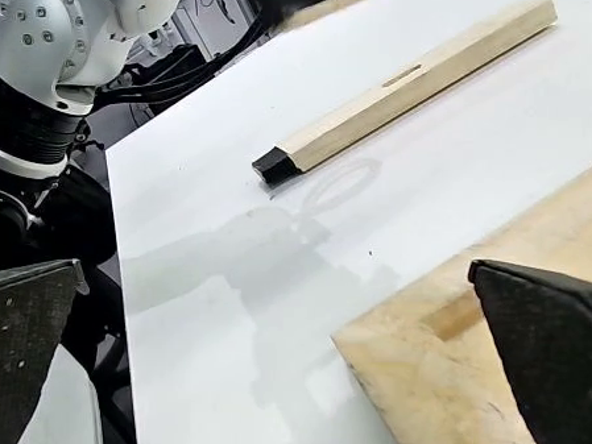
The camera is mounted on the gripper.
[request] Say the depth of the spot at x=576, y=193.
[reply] 6.3 inches.
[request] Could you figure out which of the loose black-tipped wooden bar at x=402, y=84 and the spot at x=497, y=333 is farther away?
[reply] The loose black-tipped wooden bar at x=402, y=84.
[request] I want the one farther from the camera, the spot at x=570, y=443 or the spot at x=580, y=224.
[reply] The spot at x=580, y=224.
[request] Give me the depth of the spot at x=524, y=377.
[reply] 3.0 inches.
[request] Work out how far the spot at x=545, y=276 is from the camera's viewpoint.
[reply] 3.0 inches.
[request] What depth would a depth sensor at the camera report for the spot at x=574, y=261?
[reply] 5.5 inches.
